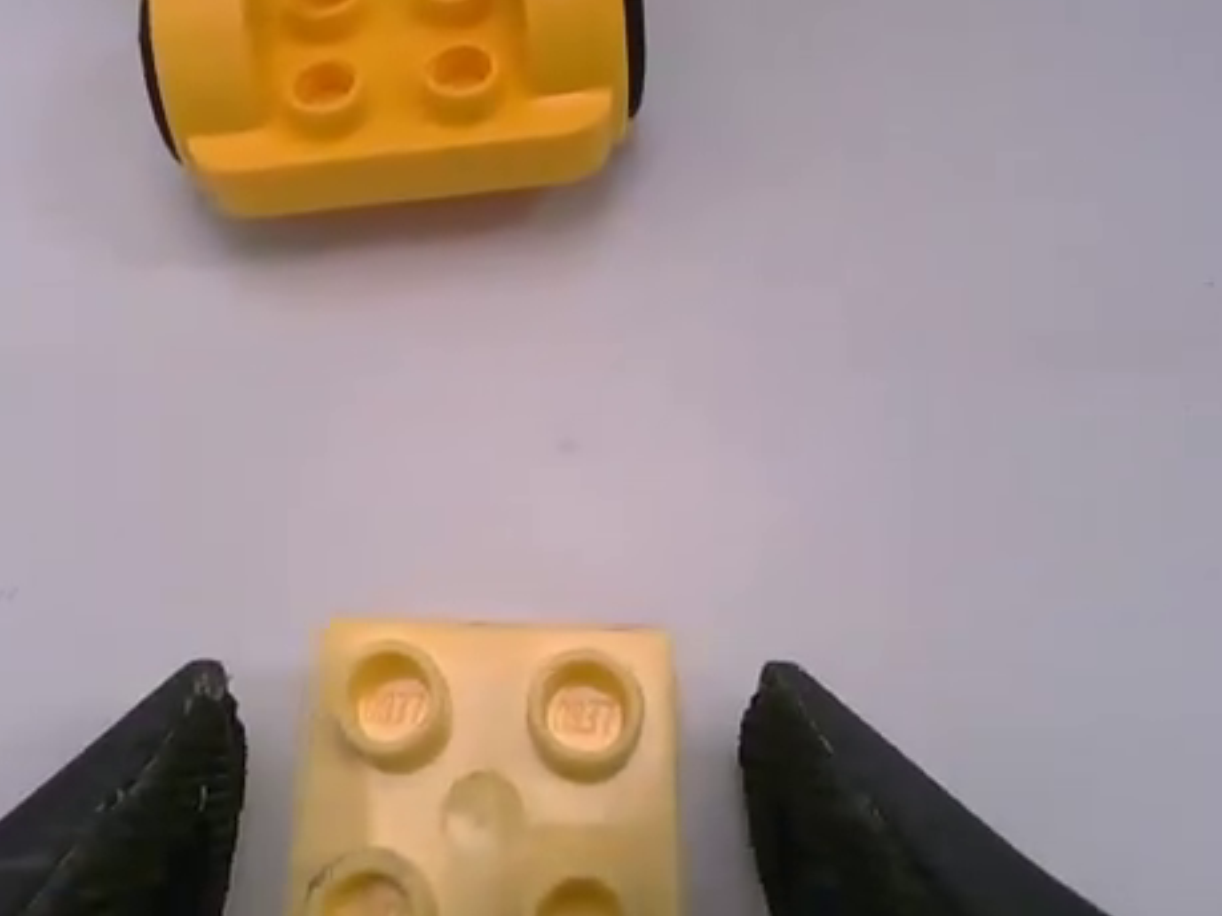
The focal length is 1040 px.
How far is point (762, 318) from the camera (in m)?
0.132
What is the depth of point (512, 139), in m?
0.121
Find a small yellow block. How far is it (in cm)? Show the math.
Position in the image: (488, 821)
Opposite edges: (296, 793), (677, 793)
Apparent span = 677 − 296 = 381 px
True span ≈ 3.2 cm
Distance = focal length × true span / apparent span = 1040 × 3.2 / 381 = 8.7 cm
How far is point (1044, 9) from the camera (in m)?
0.156
